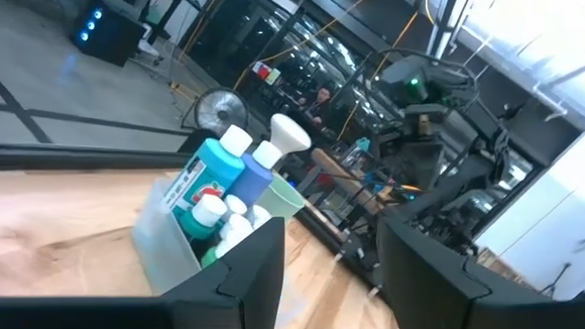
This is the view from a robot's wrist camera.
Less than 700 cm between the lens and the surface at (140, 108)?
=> Yep.
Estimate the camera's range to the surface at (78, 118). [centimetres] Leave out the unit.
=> 219.2
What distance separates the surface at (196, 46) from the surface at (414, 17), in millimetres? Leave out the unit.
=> 3041
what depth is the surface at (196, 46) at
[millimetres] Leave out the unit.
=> 4802
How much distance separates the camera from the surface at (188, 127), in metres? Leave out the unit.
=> 3.458
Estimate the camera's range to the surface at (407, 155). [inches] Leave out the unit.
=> 20.9
